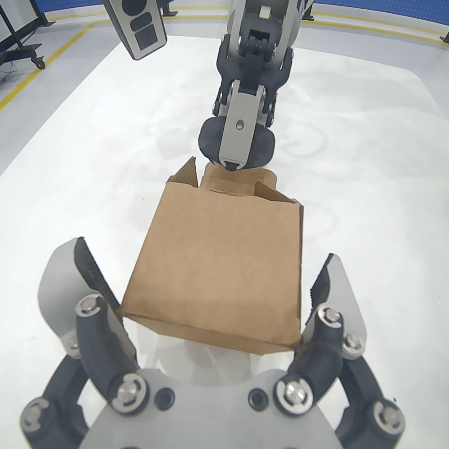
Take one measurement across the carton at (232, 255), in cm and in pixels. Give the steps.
Real size: about 8.0 cm
Endpoints: (145, 237), (301, 270)
Size in the image = sqrt((301 - 145)^2 + (270 - 237)^2) = 159 px
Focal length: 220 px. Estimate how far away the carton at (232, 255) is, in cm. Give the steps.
Distance from the camera = focal length * real size / size in the image = 220 * 8.0 / 159 = 11.1 cm
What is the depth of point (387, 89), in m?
0.35
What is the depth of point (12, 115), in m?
1.38
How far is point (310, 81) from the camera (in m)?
0.35
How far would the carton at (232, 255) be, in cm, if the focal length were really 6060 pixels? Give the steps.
Distance from the camera = focal length * real size / size in the image = 6060 * 8.0 / 159 = 304.9 cm
